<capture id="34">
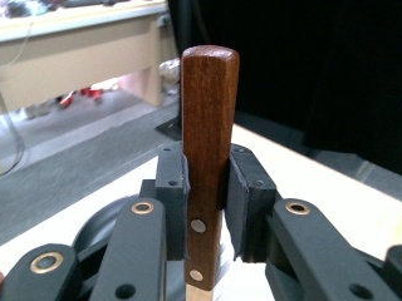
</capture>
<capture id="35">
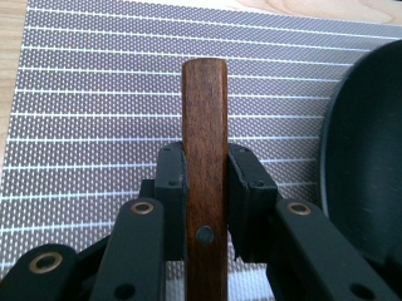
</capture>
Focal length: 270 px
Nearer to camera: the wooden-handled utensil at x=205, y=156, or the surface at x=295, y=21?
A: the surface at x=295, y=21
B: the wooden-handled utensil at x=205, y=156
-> B: the wooden-handled utensil at x=205, y=156
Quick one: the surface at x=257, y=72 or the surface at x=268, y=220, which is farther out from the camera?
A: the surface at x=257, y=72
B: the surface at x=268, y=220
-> A: the surface at x=257, y=72
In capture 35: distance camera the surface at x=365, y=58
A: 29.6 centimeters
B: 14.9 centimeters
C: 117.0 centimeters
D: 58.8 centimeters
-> B: 14.9 centimeters
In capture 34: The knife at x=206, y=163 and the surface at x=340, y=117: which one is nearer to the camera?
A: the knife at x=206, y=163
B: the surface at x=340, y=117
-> A: the knife at x=206, y=163
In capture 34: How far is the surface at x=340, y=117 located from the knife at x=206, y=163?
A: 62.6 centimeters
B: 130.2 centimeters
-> B: 130.2 centimeters
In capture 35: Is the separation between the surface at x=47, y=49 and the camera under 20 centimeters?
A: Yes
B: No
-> A: Yes
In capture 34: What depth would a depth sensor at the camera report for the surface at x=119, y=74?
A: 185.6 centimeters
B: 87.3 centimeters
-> A: 185.6 centimeters
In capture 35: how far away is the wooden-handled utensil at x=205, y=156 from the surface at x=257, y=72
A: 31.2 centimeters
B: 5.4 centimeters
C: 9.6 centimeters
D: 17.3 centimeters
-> C: 9.6 centimeters
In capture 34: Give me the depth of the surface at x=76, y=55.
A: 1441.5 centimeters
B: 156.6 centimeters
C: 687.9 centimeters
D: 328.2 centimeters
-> B: 156.6 centimeters
